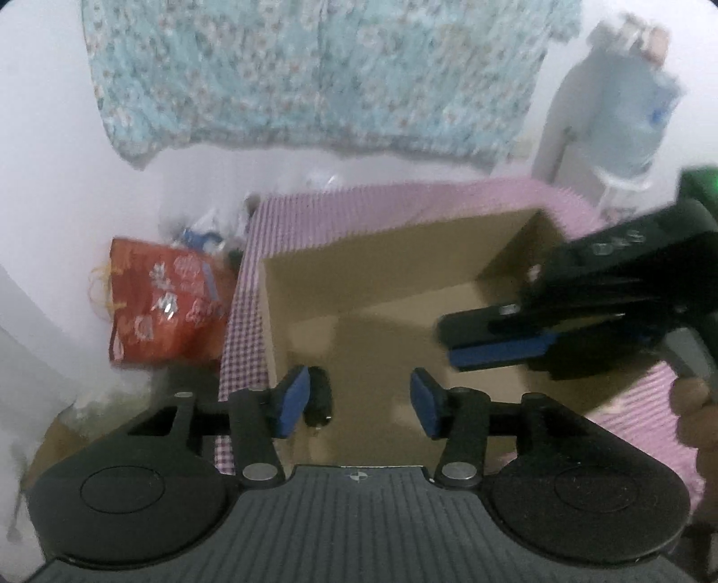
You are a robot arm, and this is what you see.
<question>Give me the range from the camera to pixel [611, 102].</question>
<answer>The range from the camera to pixel [611, 102] is 656 millimeters.</answer>
<question>pixel [522, 376] vs pixel [175, 339], which is further away</question>
<answer>Between pixel [175, 339] and pixel [522, 376], the one that lies farther from the camera is pixel [175, 339].</answer>
<question>Tell me the distance from the viewpoint to pixel [566, 93].</question>
<answer>Along the camera's viewing axis, pixel [566, 93] is 773 millimeters out.</answer>
<question>What's the straight distance from pixel [175, 339] over to pixel [611, 102]?</question>
<answer>The estimated distance from pixel [611, 102] to pixel [175, 339] is 1311 millimeters.</answer>
<question>In this picture, how far from the camera is pixel [313, 345]?</question>
<answer>In camera coordinates, pixel [313, 345] has a depth of 362 millimeters.</answer>
<question>Distance of pixel [97, 428] from the lens?</question>
<answer>Pixel [97, 428] appears at a camera distance of 735 millimeters.</answer>
<question>Give me the depth of pixel [321, 416].</question>
<answer>Seen from the camera, pixel [321, 416] lies at a depth of 298 millimeters.</answer>
